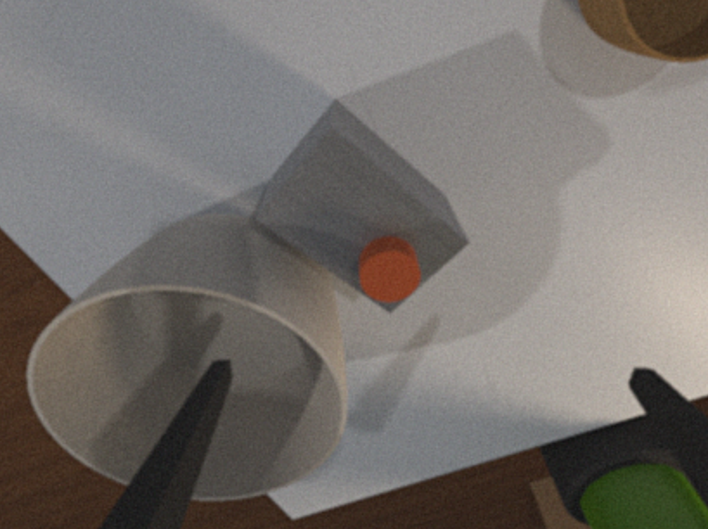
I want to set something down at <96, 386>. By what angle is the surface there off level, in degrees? 85
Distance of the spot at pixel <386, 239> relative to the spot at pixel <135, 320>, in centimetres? 15.4
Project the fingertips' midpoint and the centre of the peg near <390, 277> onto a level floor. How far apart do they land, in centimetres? 0.7
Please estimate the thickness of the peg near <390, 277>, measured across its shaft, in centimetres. 2.2
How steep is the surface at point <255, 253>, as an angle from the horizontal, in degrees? 84
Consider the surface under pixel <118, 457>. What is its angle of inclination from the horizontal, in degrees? 88
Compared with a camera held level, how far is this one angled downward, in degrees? 58
